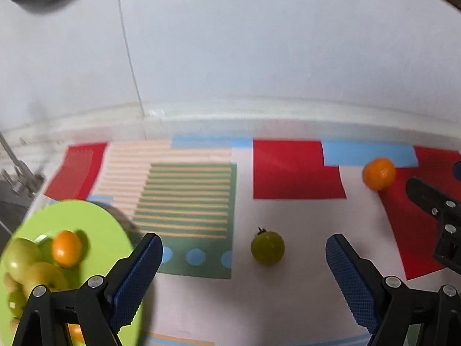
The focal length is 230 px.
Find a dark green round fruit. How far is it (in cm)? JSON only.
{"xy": [268, 246], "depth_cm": 17.6}
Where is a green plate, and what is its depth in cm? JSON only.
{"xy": [105, 240], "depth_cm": 18.0}
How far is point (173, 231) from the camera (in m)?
0.209
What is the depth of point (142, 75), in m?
0.240
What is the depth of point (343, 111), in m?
0.268
